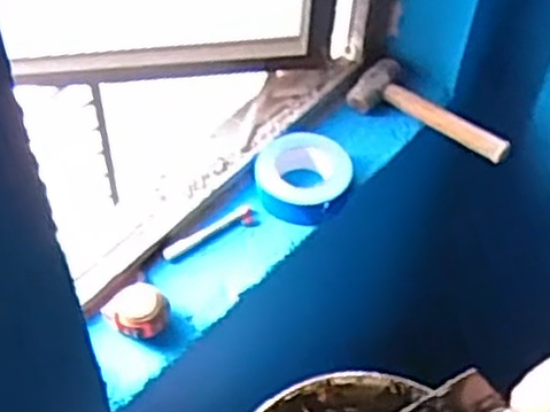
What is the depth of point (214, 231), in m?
1.142
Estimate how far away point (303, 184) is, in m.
1.160
